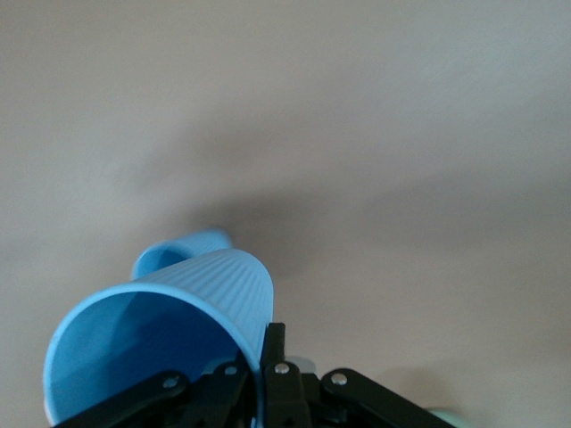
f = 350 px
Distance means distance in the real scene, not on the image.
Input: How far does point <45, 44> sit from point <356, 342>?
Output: 555 mm
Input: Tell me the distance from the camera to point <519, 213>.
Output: 381 mm
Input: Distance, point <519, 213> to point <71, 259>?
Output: 594 mm
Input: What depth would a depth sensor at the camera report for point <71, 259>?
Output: 505 mm
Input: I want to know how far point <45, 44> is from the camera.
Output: 436 mm
